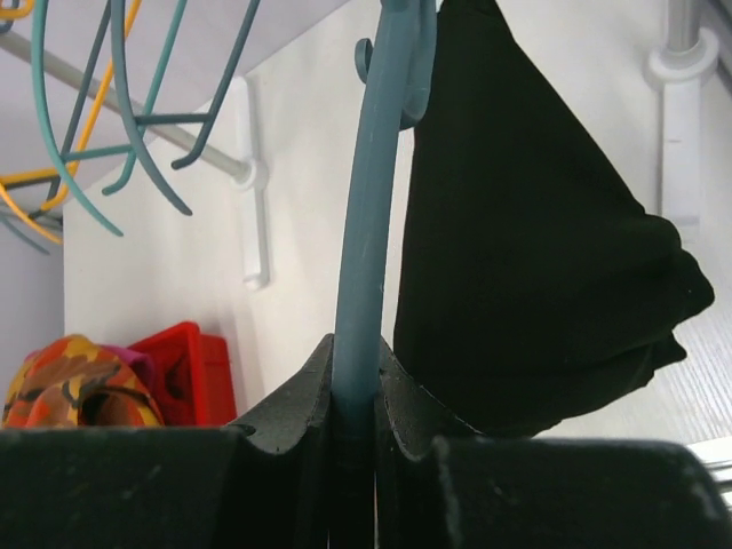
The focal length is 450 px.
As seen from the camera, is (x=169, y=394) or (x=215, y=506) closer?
(x=215, y=506)

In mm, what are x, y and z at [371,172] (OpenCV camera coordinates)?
(1, -23, 99)

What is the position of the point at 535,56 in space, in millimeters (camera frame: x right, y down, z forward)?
(202, -264, 529)

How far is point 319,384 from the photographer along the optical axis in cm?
9.7

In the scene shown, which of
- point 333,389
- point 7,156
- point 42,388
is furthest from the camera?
point 7,156

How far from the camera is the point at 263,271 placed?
0.65 meters

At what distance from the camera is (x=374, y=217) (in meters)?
0.10

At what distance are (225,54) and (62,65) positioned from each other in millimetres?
330

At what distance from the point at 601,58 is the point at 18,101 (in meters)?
0.85

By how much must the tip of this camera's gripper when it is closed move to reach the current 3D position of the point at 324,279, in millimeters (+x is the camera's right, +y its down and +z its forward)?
(-53, -18, 463)

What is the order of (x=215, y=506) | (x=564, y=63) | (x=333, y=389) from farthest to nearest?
(x=564, y=63) → (x=333, y=389) → (x=215, y=506)

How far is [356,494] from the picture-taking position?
0.304ft

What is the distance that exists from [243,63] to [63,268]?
0.63 m

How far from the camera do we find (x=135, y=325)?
0.79 meters

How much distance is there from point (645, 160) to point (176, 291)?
688 mm

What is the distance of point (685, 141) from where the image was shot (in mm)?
421

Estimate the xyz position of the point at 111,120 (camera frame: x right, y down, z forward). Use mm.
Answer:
(-456, -282, 796)

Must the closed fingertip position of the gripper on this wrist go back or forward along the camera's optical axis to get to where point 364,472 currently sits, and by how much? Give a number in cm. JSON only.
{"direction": "back", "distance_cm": 5.6}

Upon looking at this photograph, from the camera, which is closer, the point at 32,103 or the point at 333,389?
the point at 333,389

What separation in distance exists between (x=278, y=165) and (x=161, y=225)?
0.27 meters

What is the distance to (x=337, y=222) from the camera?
62.1 centimetres

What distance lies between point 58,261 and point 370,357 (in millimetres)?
1134

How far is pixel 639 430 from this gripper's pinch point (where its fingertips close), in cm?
38.7

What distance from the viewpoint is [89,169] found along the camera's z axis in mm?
898

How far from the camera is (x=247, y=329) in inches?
26.00

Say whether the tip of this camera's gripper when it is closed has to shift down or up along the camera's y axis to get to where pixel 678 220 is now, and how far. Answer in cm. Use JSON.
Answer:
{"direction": "up", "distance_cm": 7.4}
